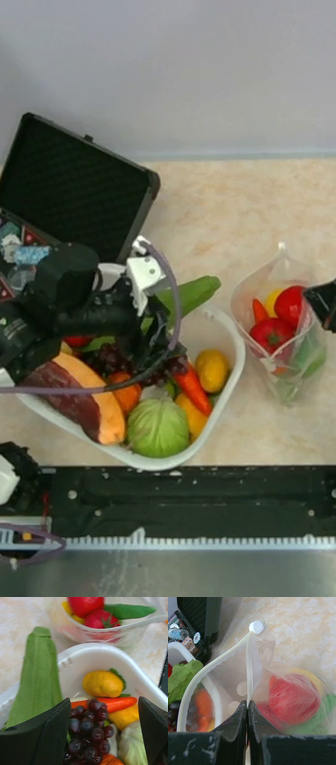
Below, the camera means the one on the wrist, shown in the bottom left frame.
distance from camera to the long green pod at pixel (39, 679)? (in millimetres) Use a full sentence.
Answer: The long green pod at pixel (39, 679) has a depth from the camera of 201 mm.
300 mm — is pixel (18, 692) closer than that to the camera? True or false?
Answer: true
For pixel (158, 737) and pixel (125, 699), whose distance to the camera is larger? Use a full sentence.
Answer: In terms of distance to the camera, between pixel (158, 737) and pixel (125, 699) the larger belongs to pixel (125, 699).
